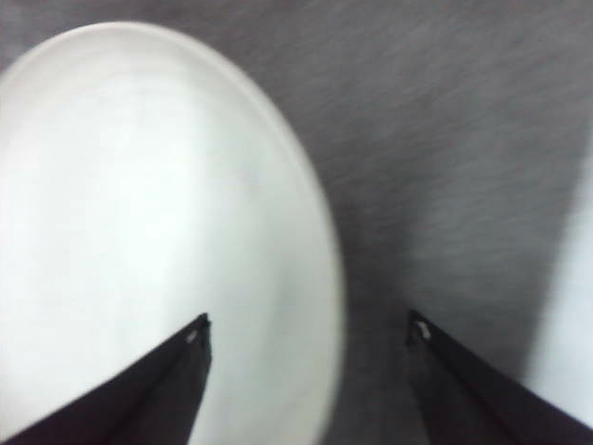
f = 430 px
Given the spot at pixel (96, 359) and the spot at pixel (259, 193), the farther one from the lens is the spot at pixel (96, 359).
Out of the spot at pixel (87, 344) and the spot at pixel (223, 405), closest to the camera is the spot at pixel (223, 405).
The extra depth of the spot at pixel (313, 289) over the spot at pixel (415, 346) is four centimetres.
The spot at pixel (300, 161) has a depth from the camera of sixteen centimetres.
The real-world distance between the spot at pixel (259, 193) and the spot at pixel (223, 405) is approximately nine centimetres.
distance from the spot at pixel (300, 161) to the spot at pixel (313, 289) is roughly five centimetres
